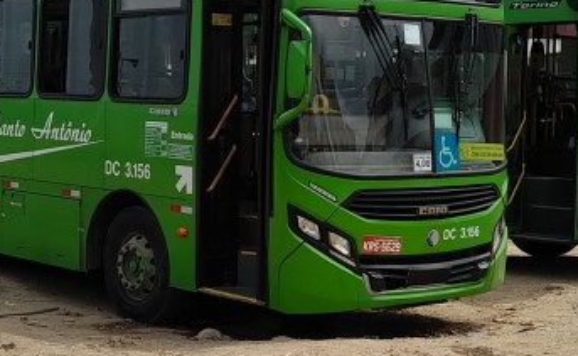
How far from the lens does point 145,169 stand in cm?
1042

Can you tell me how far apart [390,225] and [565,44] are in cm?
500

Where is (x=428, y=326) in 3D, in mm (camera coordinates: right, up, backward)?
(1193, -1265, -10621)

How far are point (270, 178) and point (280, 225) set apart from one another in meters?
0.36

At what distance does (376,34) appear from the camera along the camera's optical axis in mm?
9338

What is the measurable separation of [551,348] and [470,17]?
2698mm

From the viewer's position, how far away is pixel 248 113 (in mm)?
9859

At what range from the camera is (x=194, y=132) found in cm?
990

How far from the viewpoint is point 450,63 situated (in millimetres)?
9795

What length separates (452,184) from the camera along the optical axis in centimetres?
975

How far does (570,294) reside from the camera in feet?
39.6

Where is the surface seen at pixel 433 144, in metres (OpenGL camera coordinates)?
(1.12, 0.26, -9.59)

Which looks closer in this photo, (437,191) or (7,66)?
(437,191)

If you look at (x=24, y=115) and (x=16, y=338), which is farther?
(x=24, y=115)

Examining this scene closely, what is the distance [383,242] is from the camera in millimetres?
9353

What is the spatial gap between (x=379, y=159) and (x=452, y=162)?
747mm

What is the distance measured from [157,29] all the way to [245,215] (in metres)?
1.79

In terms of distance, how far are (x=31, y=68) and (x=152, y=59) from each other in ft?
6.77

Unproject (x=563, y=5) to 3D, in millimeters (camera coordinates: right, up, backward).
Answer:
(2939, 1842, -13260)

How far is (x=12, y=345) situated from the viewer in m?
9.55

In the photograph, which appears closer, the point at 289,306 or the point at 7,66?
the point at 289,306
